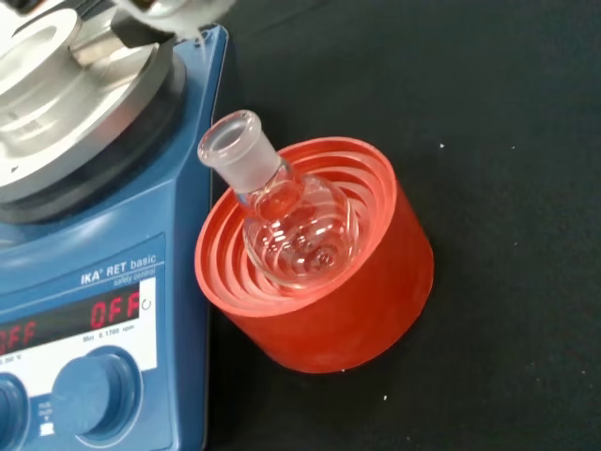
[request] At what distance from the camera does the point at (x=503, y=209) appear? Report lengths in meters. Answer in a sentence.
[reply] The depth of the point at (x=503, y=209) is 0.254 meters.
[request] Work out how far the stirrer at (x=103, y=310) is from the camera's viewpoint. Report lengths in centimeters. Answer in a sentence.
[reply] The stirrer at (x=103, y=310) has a depth from the camera of 25.6 centimeters.
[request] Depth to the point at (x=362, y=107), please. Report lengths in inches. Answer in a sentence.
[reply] Along the camera's viewing axis, the point at (x=362, y=107) is 13.6 inches out.
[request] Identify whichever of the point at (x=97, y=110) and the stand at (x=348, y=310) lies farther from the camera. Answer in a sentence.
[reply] Of the point at (x=97, y=110) and the stand at (x=348, y=310), the more distant from the viewpoint is the point at (x=97, y=110).
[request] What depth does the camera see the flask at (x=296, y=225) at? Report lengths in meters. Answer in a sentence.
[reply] The estimated depth of the flask at (x=296, y=225) from the camera is 0.230 meters.
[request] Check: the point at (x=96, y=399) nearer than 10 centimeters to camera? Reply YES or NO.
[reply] NO.
